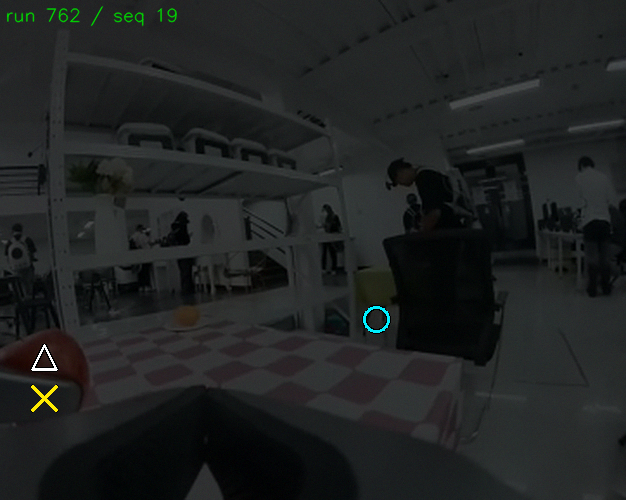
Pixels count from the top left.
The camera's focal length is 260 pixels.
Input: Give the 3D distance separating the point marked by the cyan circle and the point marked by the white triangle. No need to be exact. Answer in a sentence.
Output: It comes to 3.4m.
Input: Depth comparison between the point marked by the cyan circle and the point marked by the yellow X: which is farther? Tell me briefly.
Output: The point marked by the cyan circle.
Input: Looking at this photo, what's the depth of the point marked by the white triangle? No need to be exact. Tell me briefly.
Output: Approximately 0.1m.
